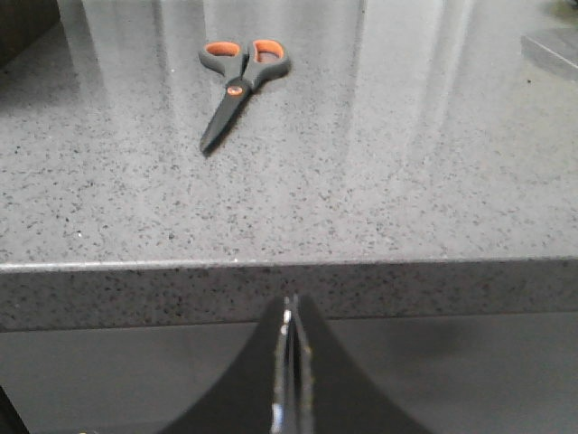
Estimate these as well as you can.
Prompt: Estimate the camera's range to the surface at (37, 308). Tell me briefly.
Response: The distance between the lens and the surface at (37, 308) is 0.198 m.

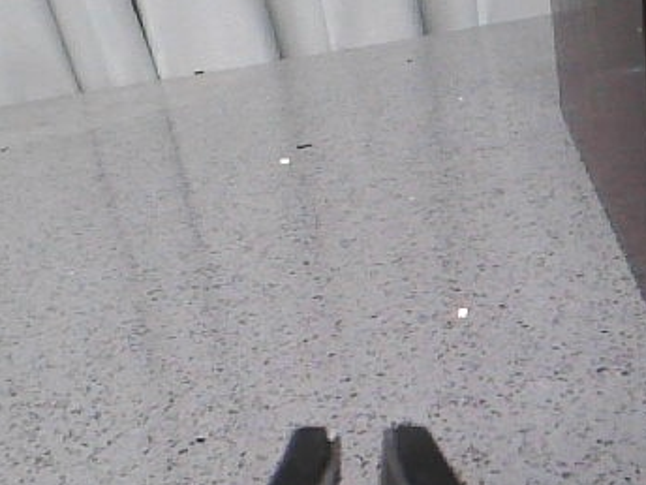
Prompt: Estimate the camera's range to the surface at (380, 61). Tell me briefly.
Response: The distance between the lens and the surface at (380, 61) is 0.710 m.

